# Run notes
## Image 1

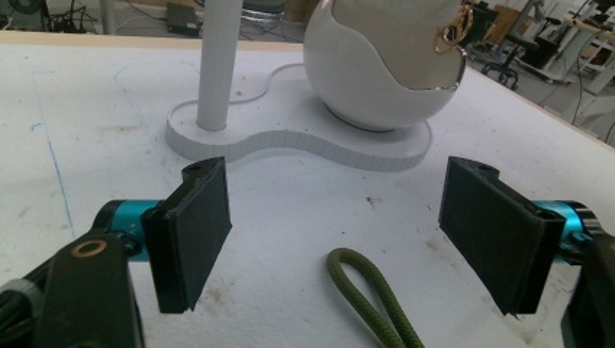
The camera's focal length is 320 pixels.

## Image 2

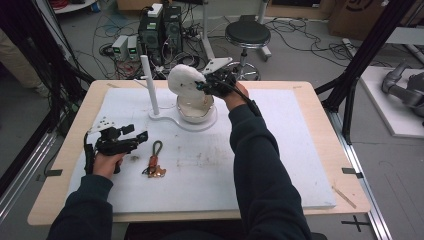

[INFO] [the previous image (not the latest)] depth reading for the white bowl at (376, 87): 22.7 cm.
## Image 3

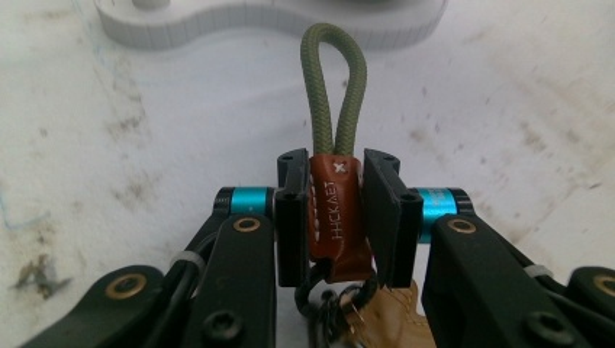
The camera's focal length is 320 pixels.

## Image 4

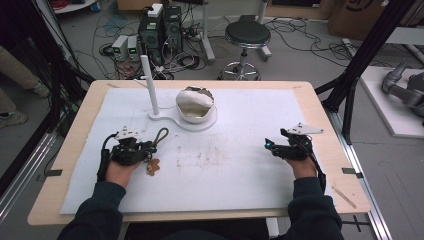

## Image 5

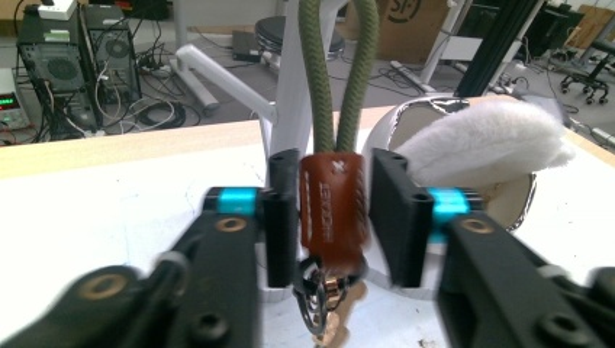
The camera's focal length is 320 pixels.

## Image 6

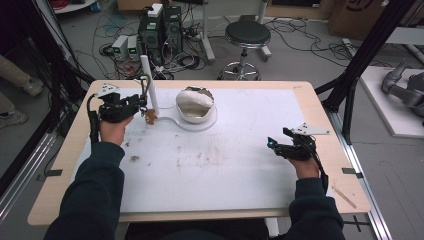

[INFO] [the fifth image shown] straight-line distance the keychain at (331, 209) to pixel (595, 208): 47.4 cm.
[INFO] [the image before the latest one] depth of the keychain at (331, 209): 9.5 cm.
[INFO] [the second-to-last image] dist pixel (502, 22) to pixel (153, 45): 195.1 cm.
